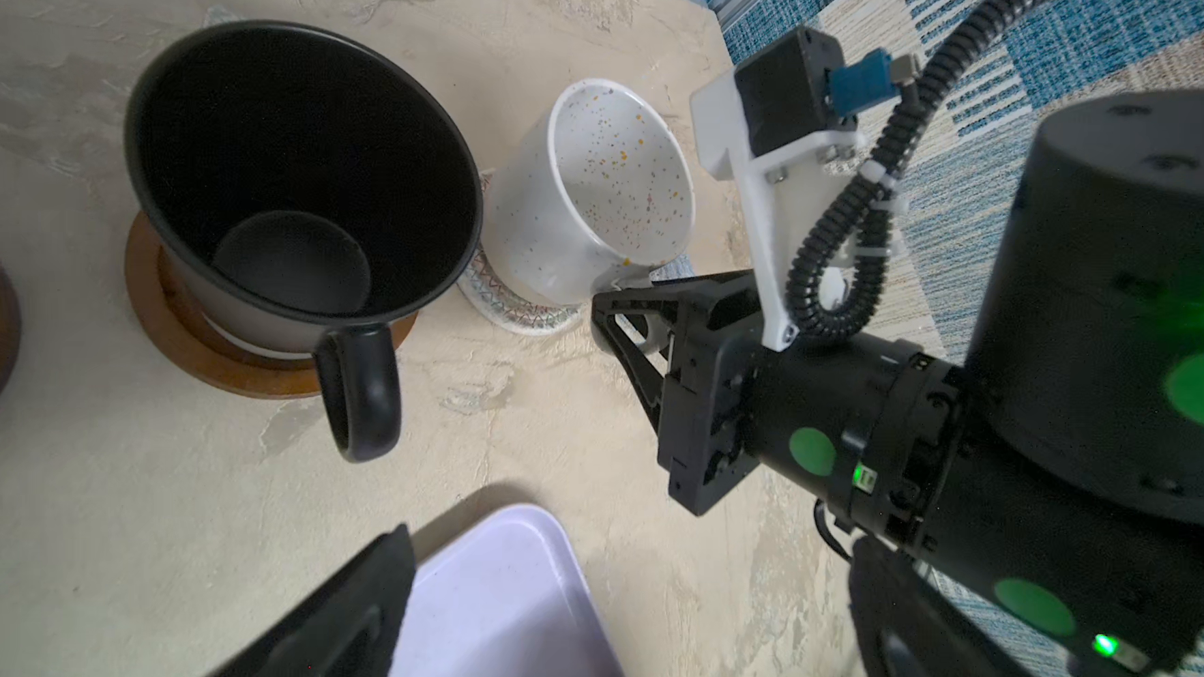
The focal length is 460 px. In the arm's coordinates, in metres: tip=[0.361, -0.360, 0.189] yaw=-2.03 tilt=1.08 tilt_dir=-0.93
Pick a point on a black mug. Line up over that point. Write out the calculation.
Black mug: at (302, 167)
Where the gripper would land: (385, 549)
Offset right in the picture ~ -0.073 m
Offset up in the picture ~ 0.134 m
Picture right, in the arm's axes = (cos(yaw), sin(yaw)) = (cos(-2.03), sin(-2.03)) = (-0.443, -0.896)
Picture up, in the arm's axes = (-sin(yaw), cos(yaw)) = (0.896, -0.443)
Move = offset right * picture right + offset up * picture up = -0.073 * (-0.443, -0.896) + 0.134 * (0.896, -0.443) = (0.152, 0.006) m
Goal = tip + move = (0.361, -0.360) + (0.152, 0.006) = (0.513, -0.354) m
Distance to move = sqrt(0.152**2 + 0.006**2) = 0.152 m
Lined up to begin with (within 0.02 m)? 0.152 >= 0.02, so no
